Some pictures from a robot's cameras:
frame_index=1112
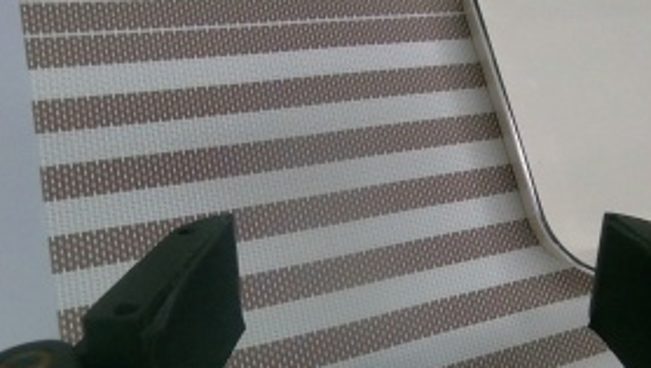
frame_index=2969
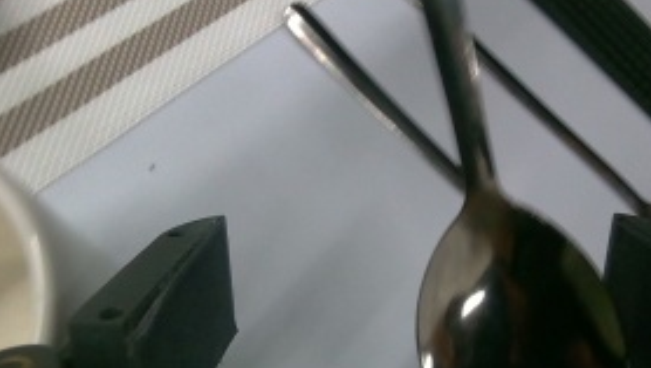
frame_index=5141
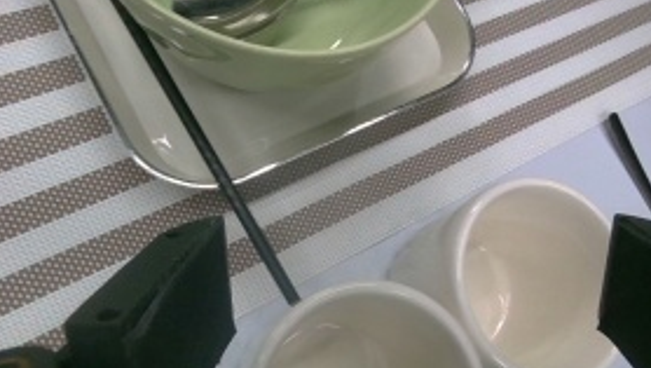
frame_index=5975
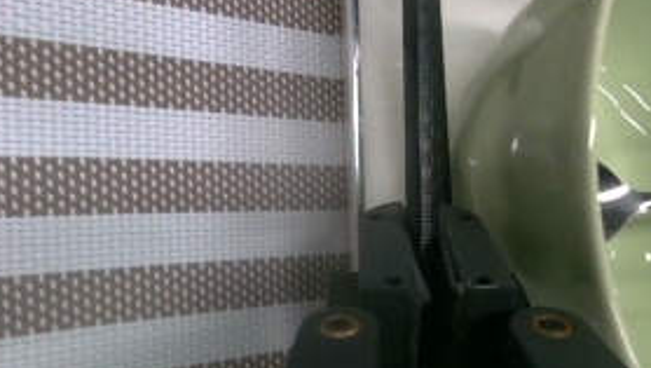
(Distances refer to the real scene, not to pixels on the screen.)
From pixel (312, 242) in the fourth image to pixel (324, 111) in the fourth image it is 1.3 inches.
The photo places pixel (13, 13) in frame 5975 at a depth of 4.0 inches.
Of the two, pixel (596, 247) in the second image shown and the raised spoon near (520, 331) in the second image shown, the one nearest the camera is the raised spoon near (520, 331) in the second image shown.
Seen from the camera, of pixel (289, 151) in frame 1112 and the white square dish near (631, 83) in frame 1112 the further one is the white square dish near (631, 83) in frame 1112.
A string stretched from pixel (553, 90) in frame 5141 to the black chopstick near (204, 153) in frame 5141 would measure 6.9 inches.
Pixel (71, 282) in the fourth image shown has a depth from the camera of 4.1 inches.
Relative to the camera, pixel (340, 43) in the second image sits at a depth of 7.1 inches.
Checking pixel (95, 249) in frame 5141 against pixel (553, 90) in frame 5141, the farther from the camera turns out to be pixel (553, 90) in frame 5141.
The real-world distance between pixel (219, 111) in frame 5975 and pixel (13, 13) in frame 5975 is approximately 1.6 inches.
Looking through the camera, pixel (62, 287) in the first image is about 6.2 inches away.
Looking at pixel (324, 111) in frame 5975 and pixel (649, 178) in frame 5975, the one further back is pixel (649, 178) in frame 5975.
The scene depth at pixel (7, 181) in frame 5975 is 3.9 inches.
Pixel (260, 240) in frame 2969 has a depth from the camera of 6.0 inches.
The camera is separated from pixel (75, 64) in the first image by 7.0 inches.
